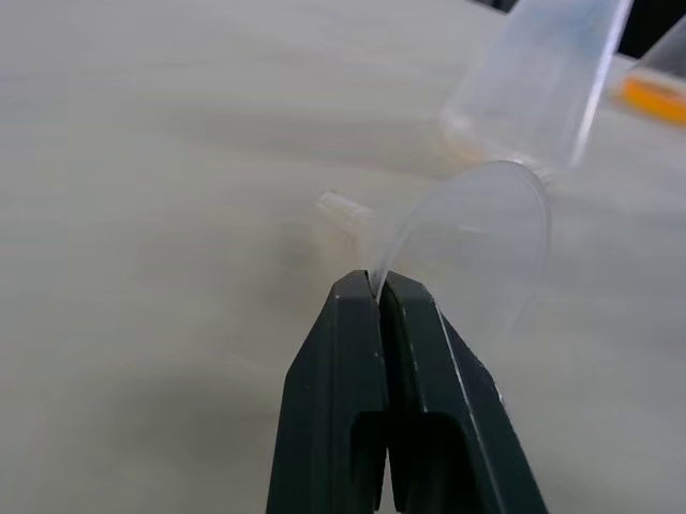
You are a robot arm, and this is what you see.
1. The spot at pixel (468, 384) or the spot at pixel (387, 287): which one is nearer the camera? Reply in plain English.
The closer one is the spot at pixel (468, 384).
2. Is the spot at pixel (315, 333) less than 2.8 cm from the camera? Answer yes or no.
no
3. How far are the spot at pixel (315, 333) and the spot at pixel (300, 379) from each other? Reply in plain English.
That's roughly 0.9 cm.
